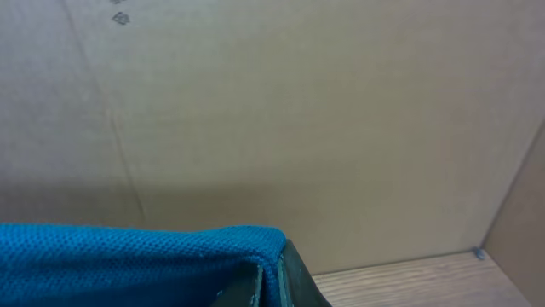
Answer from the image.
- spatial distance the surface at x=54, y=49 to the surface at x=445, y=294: 0.722 meters
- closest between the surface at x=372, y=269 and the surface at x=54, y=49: the surface at x=54, y=49
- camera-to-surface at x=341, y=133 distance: 0.393 meters
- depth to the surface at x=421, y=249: 0.580 meters
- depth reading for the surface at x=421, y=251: 0.584 meters
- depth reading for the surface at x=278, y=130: 0.375 meters
